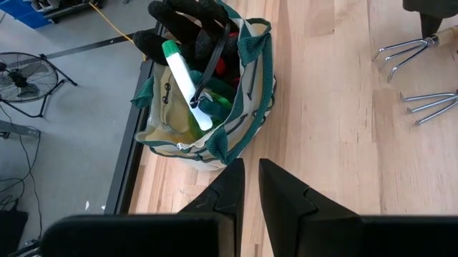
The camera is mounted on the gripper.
State whether the green spray bottle at (x=187, y=81) appears left or right of the gripper. Return JSON. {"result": "left"}
Estimate depth: the green spray bottle at (x=187, y=81). [centimeters] Roughly is fine. Return JSON. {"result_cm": 22}
Based on the hand-eye camera, up or down to aim at the green spray bottle at (x=187, y=81)? Return JSON. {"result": "up"}
